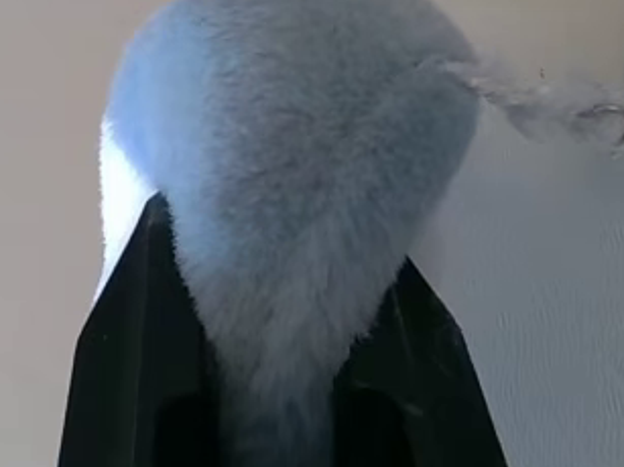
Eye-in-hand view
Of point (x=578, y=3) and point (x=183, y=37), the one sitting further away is point (x=578, y=3).
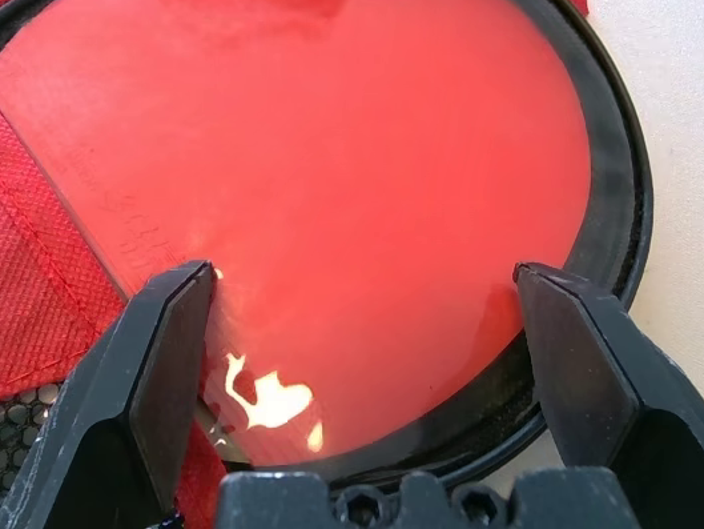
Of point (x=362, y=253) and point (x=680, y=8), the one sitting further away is point (x=680, y=8).
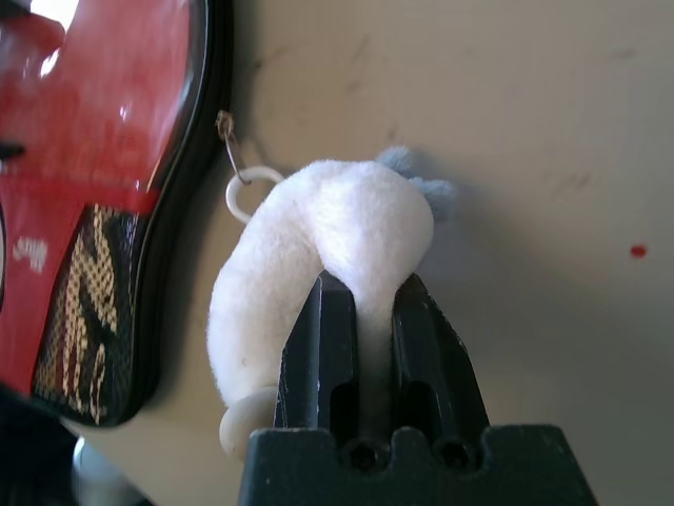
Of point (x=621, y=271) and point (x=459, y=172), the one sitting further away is point (x=459, y=172).
